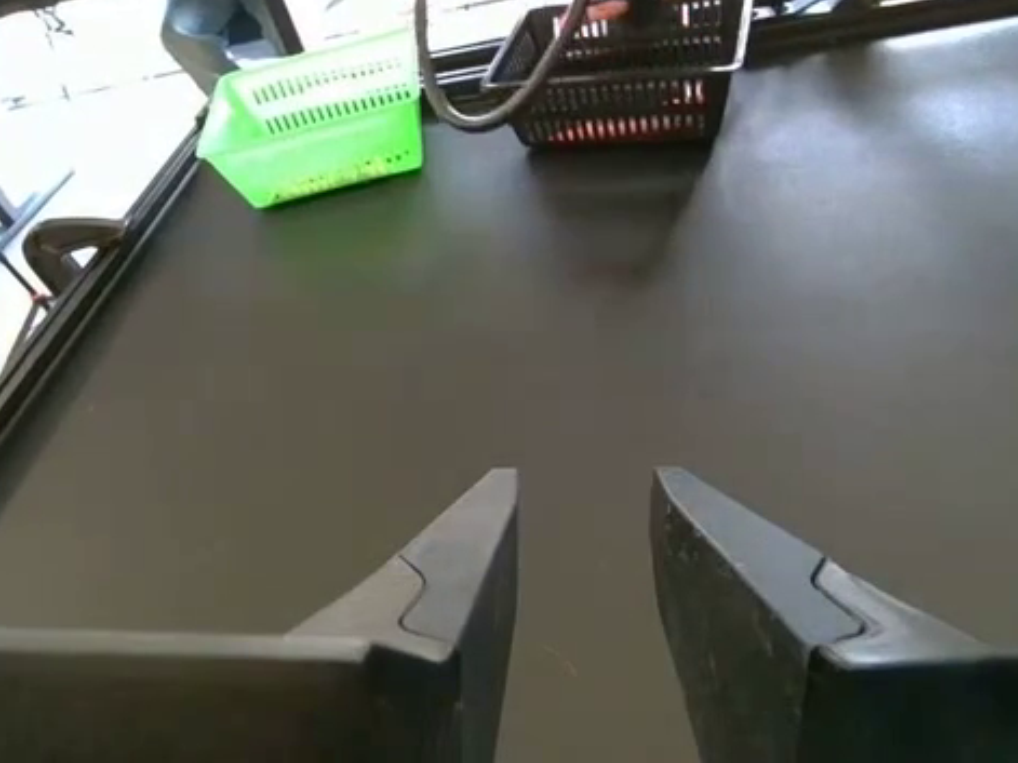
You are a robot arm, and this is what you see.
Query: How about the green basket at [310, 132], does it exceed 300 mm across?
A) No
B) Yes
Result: A
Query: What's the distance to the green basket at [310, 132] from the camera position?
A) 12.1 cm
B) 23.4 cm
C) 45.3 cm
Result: C
